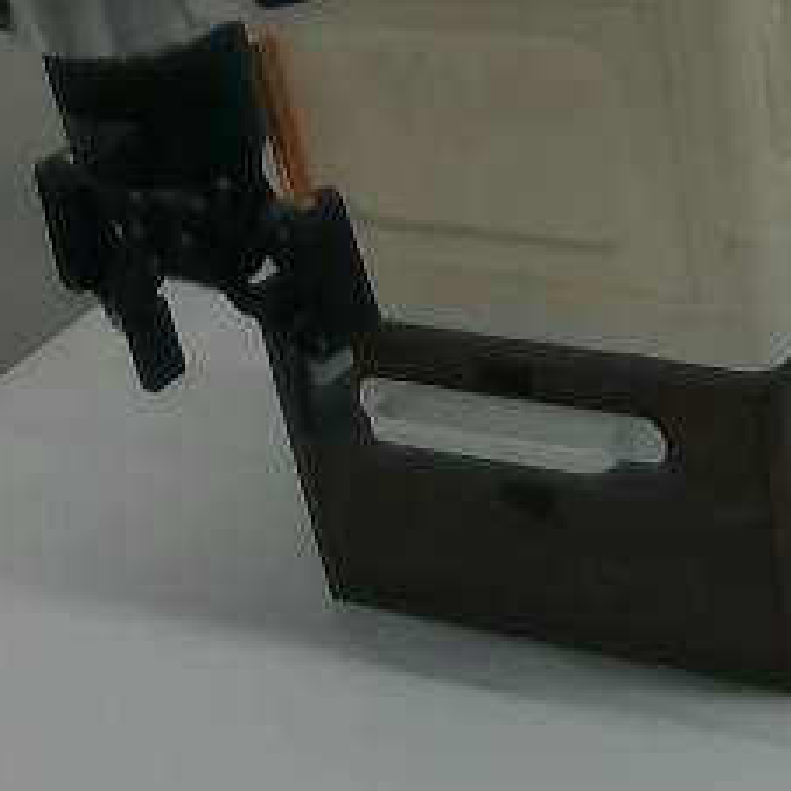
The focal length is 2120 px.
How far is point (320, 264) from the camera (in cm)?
80.4
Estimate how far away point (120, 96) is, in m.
0.771
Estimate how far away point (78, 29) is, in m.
0.750
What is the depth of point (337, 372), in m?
0.850
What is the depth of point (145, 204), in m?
0.834
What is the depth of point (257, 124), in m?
0.807
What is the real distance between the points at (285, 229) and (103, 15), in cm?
9.9
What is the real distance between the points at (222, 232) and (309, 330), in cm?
5.0
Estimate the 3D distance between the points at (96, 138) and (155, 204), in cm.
4.9
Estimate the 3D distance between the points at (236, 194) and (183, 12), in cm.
7.5
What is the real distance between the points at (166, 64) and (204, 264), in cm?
8.0
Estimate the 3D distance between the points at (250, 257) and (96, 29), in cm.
10.8
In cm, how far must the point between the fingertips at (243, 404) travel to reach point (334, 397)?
5.9
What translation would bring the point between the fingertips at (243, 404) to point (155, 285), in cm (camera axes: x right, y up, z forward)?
-3.7, 5.0, 0.0
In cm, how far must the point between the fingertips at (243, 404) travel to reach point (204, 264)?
8.3
